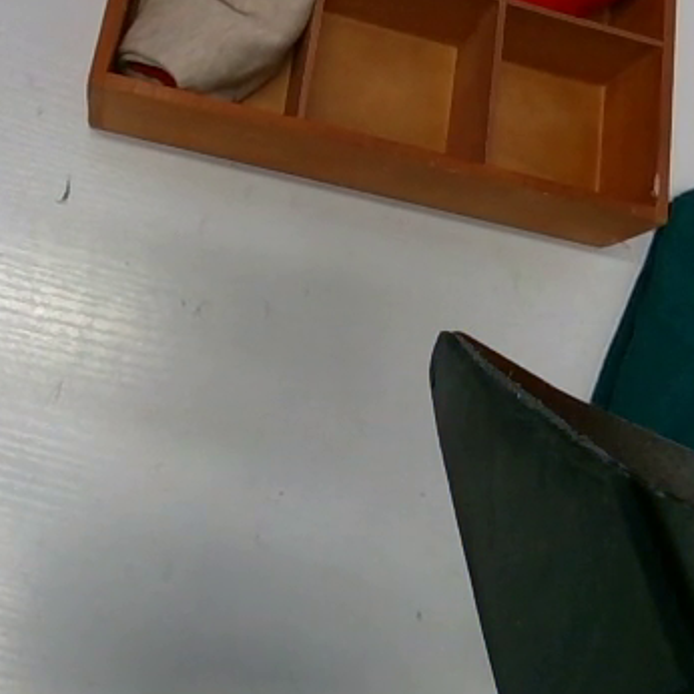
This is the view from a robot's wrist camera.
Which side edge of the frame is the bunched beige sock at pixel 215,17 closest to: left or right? Left
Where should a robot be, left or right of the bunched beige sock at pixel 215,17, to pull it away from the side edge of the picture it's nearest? Right
